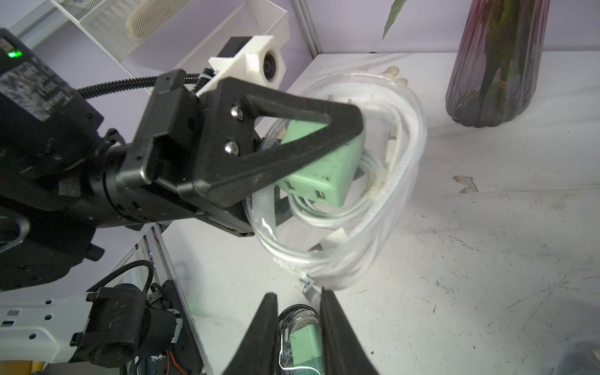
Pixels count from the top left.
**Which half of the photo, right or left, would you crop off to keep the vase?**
left

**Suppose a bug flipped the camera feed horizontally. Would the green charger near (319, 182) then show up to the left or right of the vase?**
right

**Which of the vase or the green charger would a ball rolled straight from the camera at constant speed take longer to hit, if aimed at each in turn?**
the vase

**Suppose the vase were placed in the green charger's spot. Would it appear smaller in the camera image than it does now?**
no

